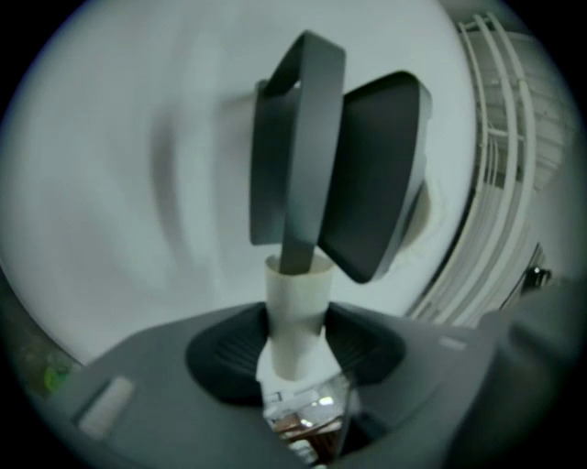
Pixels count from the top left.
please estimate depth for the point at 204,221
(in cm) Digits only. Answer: 13.0
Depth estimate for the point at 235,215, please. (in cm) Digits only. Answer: 14.0
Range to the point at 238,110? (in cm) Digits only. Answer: 9.7
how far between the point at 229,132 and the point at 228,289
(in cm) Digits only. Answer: 18.9
